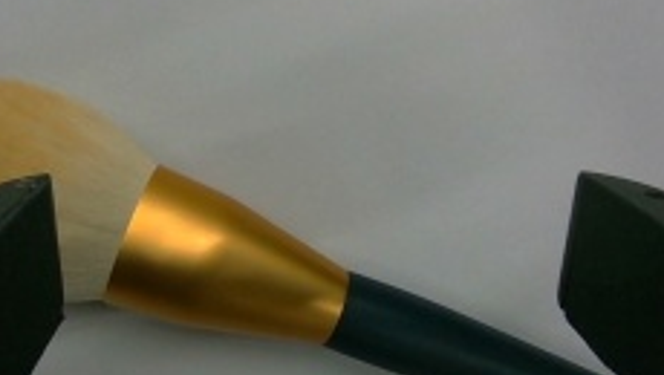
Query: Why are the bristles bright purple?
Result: They aren't; they're pale cream.
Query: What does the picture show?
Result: A makeup brush with pale bristles, a shiny gold ferrule and a dark handle lies on a plain light grey surface, with dark gripper fingers at the left and right edges.
Query: I'd like the distance from the camera to the makeup brush @ column 229, row 261.
Result: 12.5 cm.
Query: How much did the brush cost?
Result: Can't tell from the photo.
